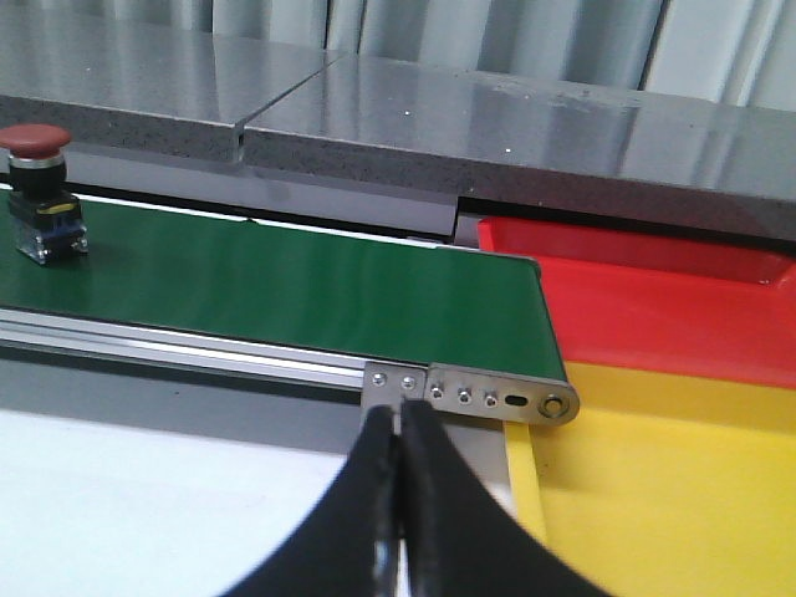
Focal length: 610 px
1. Which edge of the image, right or left, is the green conveyor belt at [246, 280] closer to than the gripper is?
left
2. Which side edge, left or right, could the yellow tray at [662, 491] reach only after the longer sideways trip?
left
3. If the two vertical halves of the frame changed places, would the part of the yellow tray at [662, 491] be found to the left of the centre line?
yes
4. Sweeping the red button at [34, 142] closer to the green conveyor belt at [246, 280]: fingers go on which side of the red button at [34, 142], left or right, in the camera view?
left
5. Would a small pan to the right move the red button at [34, 142] closer to the edge of the picture?
yes
6. Scanning the photo bottom row first and moving up, which gets encountered later, the red button at [34, 142] or the green conveyor belt at [246, 280]?
the red button
